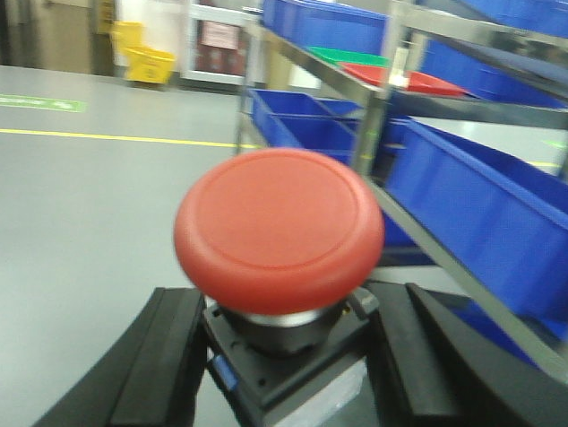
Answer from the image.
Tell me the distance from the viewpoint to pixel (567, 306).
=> 0.67 m.
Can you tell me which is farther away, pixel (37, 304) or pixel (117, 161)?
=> Pixel (117, 161).
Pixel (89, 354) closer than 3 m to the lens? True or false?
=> True.
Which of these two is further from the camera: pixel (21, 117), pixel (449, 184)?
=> Pixel (21, 117).
